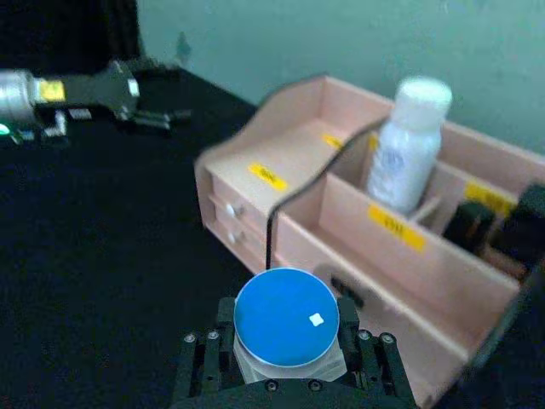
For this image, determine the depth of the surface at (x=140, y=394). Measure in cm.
25.3 cm.

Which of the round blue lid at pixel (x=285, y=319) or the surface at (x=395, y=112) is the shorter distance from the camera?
Going with the round blue lid at pixel (x=285, y=319).

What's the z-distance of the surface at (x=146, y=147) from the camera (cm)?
I'd estimate 52.0 cm.

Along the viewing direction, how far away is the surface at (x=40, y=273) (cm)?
33.7 cm, roughly.

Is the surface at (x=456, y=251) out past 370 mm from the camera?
No

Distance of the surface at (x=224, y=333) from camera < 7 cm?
No

